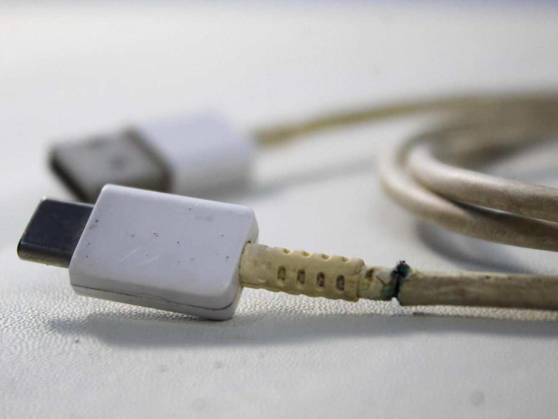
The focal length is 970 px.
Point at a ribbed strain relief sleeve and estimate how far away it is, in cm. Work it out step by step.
Location: (312, 274)
Edges: (241, 264), (392, 286)
Apparent size = sqrt((392 - 241)^2 + (286 - 264)^2) = 153 px
Physical size ≈ 1.8 cm
Distance = focal length * physical size / apparent size = 970 * 1.8 / 153 = 11.4 cm
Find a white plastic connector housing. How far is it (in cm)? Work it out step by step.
Location: (163, 252)
Edges: (77, 245), (240, 257)
Apparent size = sqrt((240 - 77)^2 + (257 - 245)^2) = 163 px
Physical size ≈ 1.9 cm
Distance = focal length * physical size / apparent size = 970 * 1.9 / 163 = 11.3 cm
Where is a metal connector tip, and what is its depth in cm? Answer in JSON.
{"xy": [54, 232], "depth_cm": 11.8}
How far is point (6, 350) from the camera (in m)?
0.111
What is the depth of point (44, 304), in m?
0.122
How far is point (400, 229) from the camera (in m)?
0.151
